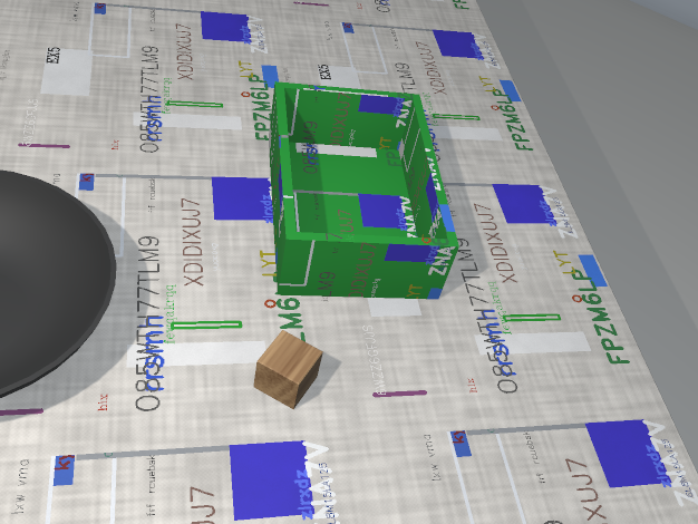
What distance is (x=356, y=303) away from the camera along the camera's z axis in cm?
52.4

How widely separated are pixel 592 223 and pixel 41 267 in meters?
1.395

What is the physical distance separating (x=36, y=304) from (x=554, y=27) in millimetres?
2041

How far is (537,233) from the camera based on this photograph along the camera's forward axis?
1.973 ft

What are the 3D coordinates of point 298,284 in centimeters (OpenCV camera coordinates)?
(-3.3, 1.5, 51.2)

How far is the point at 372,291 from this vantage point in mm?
525

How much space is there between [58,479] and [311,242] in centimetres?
19.3

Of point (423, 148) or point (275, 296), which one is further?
point (423, 148)

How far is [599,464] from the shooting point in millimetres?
470

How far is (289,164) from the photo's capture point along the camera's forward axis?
20.68 inches

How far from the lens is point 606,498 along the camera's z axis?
0.454 metres

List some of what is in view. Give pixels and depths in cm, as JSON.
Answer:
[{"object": "cube", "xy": [288, 369], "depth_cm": 44.6}, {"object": "bin", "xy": [357, 190], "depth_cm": 59.5}]

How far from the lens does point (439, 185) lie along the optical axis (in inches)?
21.14

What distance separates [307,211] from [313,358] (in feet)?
0.489

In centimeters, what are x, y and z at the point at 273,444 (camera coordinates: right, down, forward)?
(-4.3, 10.3, 44.4)

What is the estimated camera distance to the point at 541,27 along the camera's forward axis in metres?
2.222
